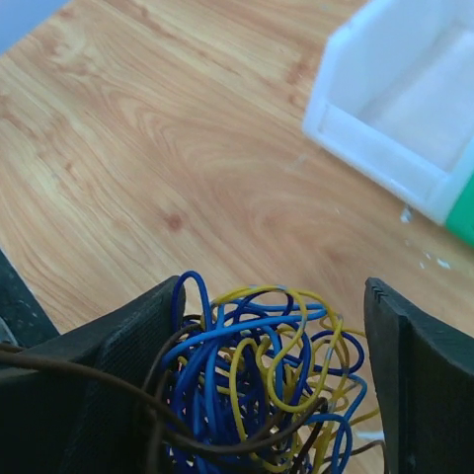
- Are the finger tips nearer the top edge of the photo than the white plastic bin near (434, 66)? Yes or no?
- No.
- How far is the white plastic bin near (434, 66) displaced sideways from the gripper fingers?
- Something like 4.7 inches to the right.
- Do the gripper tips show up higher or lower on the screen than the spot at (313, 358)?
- The gripper tips are higher in the image.
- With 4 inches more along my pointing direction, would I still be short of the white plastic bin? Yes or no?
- yes
